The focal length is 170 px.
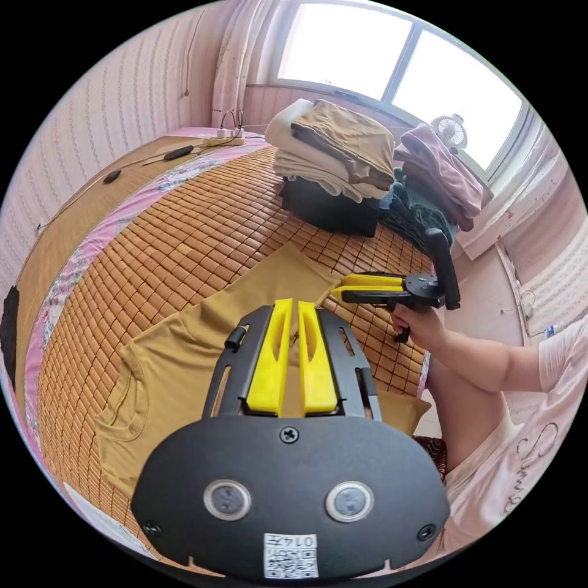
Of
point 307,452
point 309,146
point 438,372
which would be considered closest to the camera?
point 307,452

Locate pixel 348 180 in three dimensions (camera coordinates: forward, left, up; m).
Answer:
(0.284, -0.104, 0.236)

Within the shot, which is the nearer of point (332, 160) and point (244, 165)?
point (332, 160)

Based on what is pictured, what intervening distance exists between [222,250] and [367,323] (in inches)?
12.69

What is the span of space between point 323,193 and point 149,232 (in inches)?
16.95

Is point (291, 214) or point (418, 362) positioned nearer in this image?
point (418, 362)

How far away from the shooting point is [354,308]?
0.320 meters

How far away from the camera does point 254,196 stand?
1.385 feet

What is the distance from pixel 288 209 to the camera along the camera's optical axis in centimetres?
39.3

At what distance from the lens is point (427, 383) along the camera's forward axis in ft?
1.071

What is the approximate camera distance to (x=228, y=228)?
1.168 ft

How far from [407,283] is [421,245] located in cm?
33.0

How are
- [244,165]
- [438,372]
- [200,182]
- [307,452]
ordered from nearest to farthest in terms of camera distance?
[307,452] < [438,372] < [200,182] < [244,165]

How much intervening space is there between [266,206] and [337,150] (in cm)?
23.1

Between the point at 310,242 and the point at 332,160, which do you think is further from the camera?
the point at 310,242

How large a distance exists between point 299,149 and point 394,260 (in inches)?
13.89

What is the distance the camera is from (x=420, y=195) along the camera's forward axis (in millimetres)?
370

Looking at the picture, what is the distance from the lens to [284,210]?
0.416m

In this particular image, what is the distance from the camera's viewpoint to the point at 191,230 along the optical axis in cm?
33.5

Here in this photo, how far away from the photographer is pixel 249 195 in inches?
16.70

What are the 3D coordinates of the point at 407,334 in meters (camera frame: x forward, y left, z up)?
(0.275, -0.203, -0.063)

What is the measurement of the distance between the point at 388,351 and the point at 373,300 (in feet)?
0.411

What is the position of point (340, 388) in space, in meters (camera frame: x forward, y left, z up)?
(0.065, -0.019, -0.037)
